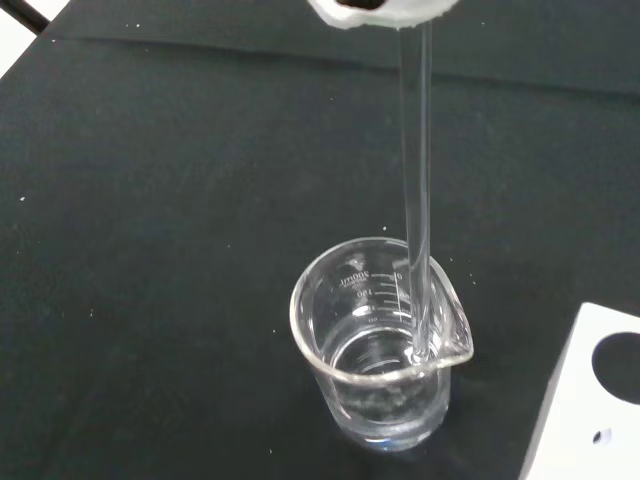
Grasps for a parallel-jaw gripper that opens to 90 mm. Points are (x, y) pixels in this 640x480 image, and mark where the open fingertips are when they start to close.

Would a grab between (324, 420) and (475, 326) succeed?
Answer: Yes

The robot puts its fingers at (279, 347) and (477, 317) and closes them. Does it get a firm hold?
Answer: Yes

